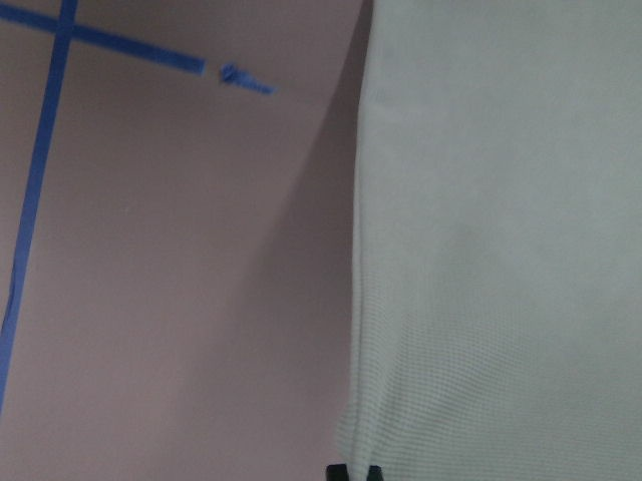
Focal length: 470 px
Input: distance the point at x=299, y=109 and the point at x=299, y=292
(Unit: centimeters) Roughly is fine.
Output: Approx. 13 centimeters.
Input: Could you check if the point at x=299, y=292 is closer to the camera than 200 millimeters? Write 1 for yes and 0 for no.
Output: 0
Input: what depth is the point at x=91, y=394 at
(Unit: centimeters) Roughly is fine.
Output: Approx. 33 centimeters.
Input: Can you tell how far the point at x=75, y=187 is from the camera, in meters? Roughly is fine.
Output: Approx. 0.31 meters.
